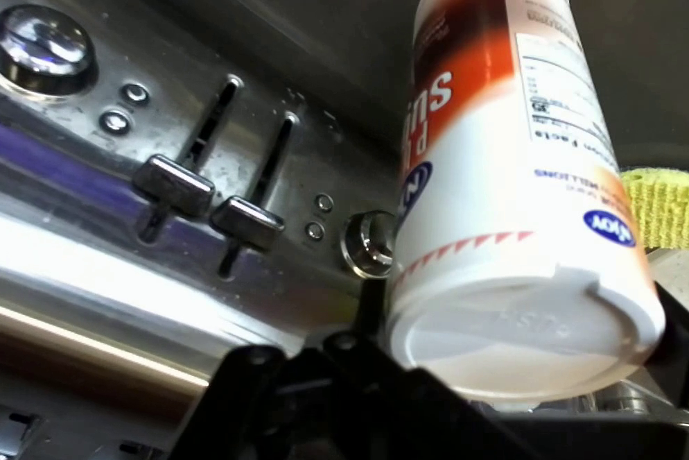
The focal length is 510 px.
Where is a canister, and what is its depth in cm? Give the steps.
Position in the image: (507, 173)
Endpoints: (400, 201), (629, 201)
Size in pixels = 629 - 400 = 229 px
Physical size: about 6.6 cm
Depth = focal length * physical size / size in pixels = 510 * 6.6 / 229 = 14.7 cm
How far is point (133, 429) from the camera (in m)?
0.226
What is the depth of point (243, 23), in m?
0.291
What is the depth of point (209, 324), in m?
0.217
